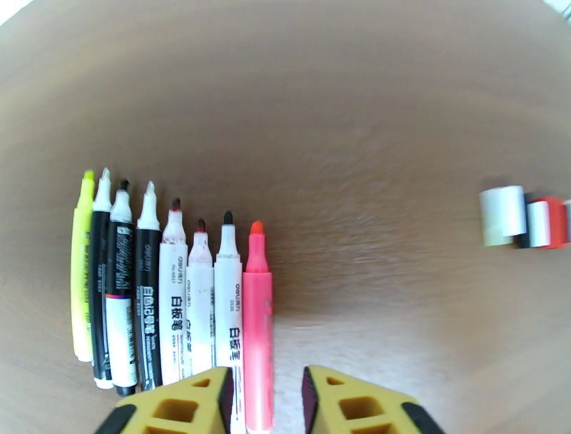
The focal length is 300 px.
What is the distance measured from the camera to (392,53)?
173 millimetres

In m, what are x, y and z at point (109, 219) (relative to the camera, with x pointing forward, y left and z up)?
(0.156, 0.094, 0.004)

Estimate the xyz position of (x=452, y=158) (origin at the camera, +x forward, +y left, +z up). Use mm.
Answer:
(163, -117, 44)

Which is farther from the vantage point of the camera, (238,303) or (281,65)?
(281,65)

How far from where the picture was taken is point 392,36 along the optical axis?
0.574 ft

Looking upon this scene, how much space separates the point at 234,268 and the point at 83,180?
11.4cm

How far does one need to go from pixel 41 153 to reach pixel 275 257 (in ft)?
0.664

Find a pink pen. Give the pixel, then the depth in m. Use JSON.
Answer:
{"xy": [258, 321], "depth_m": 0.147}

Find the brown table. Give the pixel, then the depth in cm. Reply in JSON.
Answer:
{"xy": [357, 107], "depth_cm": 17.0}

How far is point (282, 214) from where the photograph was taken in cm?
16.5

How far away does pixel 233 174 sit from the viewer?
169mm

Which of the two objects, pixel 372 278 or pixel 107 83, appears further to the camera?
pixel 107 83

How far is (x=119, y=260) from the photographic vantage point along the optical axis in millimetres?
151

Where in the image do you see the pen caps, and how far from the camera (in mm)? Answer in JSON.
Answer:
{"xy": [503, 214], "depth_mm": 147}

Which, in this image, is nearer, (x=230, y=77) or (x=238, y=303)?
(x=238, y=303)

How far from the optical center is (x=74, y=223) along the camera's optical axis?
0.508ft

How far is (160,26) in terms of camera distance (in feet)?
0.610

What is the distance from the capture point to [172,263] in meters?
0.150

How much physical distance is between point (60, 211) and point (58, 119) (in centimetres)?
7.9

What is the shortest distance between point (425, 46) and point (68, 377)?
0.367 meters
